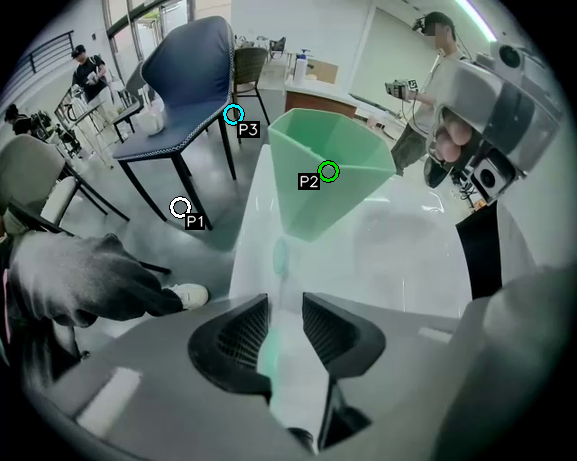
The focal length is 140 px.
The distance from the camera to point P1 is 66.4 centimetres.
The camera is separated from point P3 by 119.9 centimetres.
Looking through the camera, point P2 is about 5.1 centimetres away.
